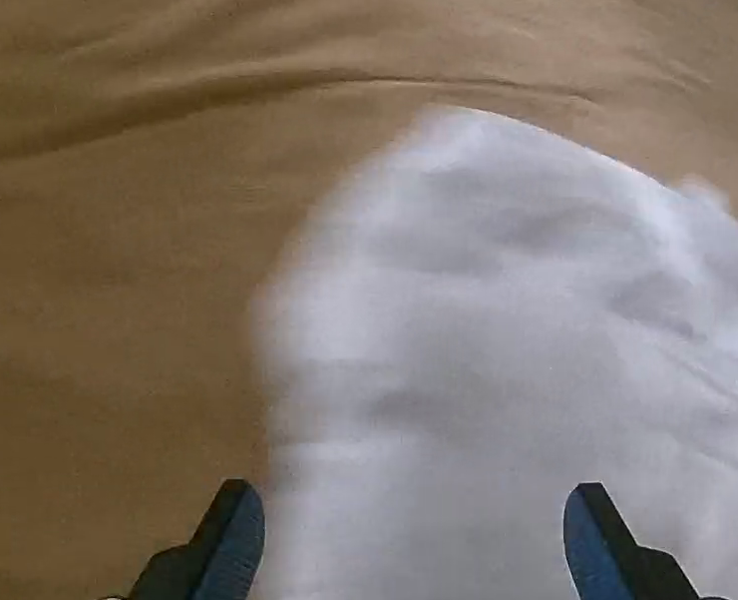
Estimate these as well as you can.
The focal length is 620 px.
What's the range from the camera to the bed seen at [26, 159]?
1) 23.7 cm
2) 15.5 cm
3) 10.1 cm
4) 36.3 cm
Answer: 1
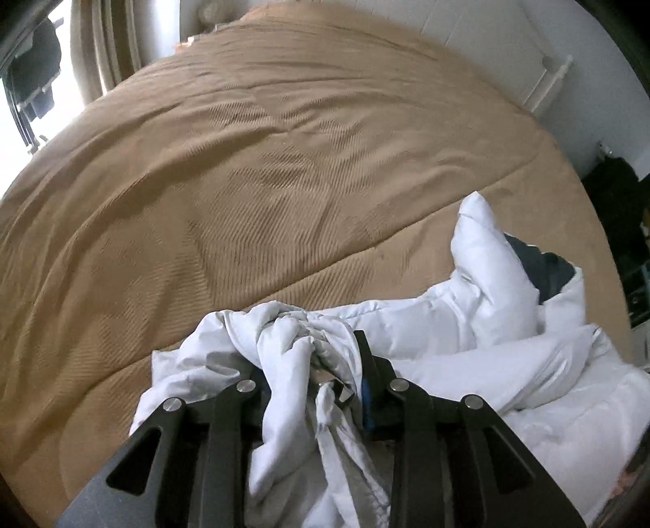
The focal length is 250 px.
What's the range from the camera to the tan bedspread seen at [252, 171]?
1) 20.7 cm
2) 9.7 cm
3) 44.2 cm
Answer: 1
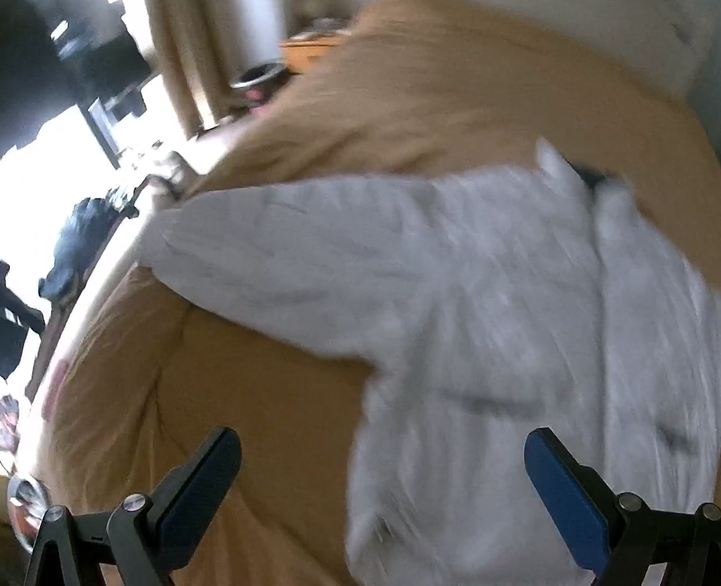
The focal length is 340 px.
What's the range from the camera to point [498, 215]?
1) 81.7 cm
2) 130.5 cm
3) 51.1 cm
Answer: 3
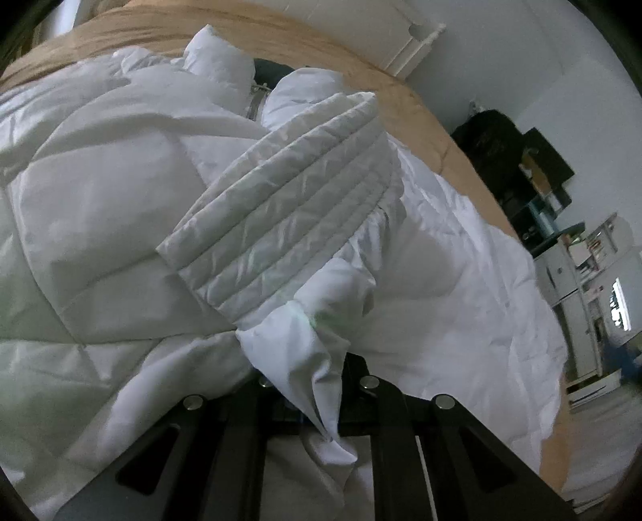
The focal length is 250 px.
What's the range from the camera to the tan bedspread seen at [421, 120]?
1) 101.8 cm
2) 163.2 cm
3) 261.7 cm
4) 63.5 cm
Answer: 4
